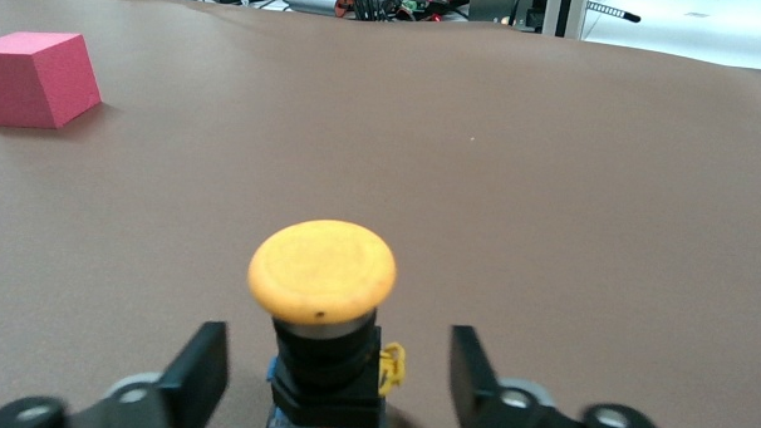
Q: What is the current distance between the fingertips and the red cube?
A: 0.332 metres
